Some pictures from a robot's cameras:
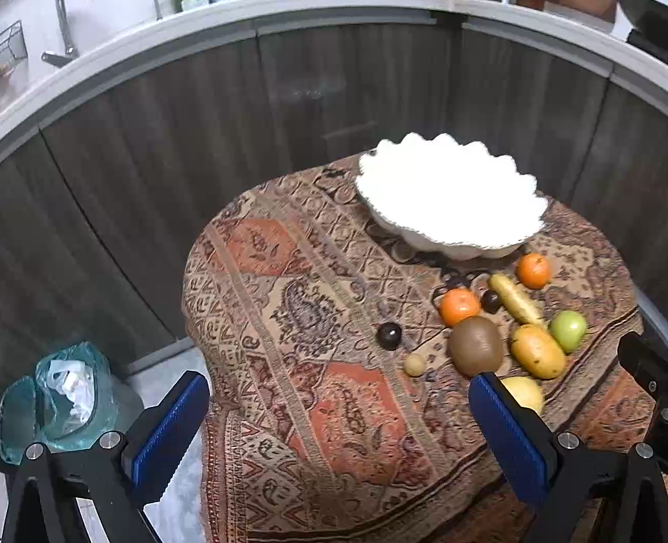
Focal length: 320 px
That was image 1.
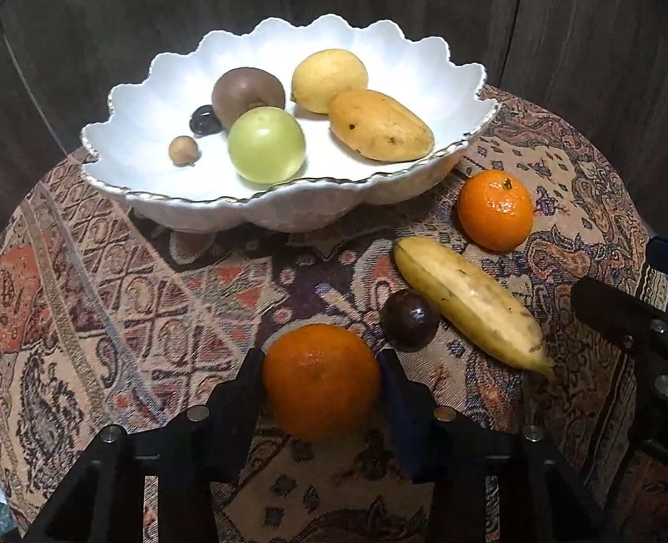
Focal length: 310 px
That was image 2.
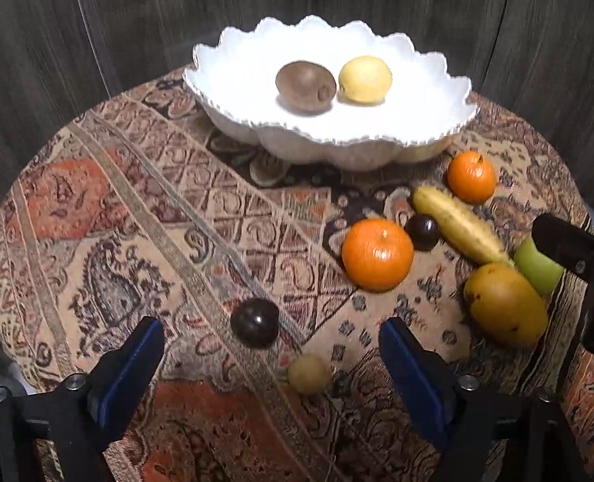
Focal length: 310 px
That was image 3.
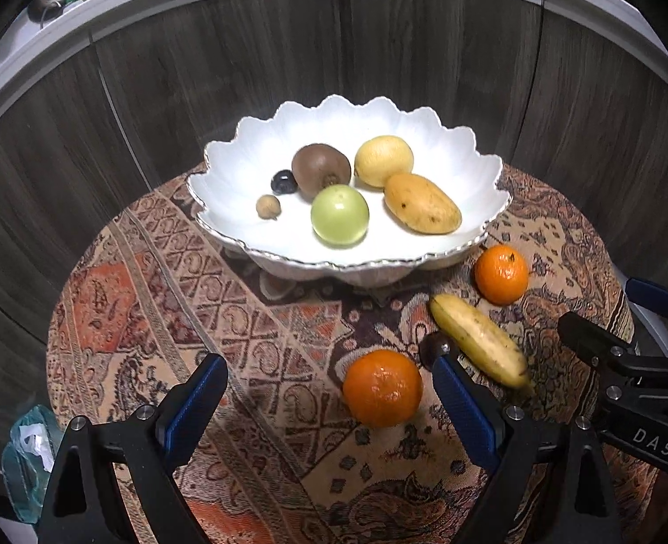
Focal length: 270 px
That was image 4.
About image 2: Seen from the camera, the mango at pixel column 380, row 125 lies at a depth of 16.8 centimetres.
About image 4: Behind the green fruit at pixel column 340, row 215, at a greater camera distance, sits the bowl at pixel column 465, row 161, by 4.0 centimetres.
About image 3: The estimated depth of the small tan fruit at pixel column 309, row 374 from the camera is 14.7 centimetres.
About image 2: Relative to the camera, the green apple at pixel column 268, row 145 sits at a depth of 15.8 centimetres.
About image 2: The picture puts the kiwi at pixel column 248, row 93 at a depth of 17.6 centimetres.
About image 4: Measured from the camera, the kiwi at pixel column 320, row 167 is 23.1 centimetres away.
